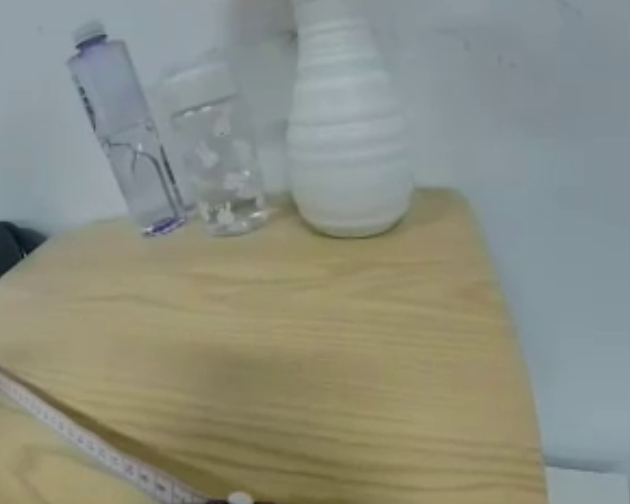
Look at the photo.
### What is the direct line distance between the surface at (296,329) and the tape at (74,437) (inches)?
5.6 in

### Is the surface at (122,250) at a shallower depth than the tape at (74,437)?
No

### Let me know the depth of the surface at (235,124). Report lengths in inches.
10.8 in

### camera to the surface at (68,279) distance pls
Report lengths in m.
0.298 m

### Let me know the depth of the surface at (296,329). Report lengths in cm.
18.9 cm

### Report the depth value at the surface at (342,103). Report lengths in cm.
22.5 cm

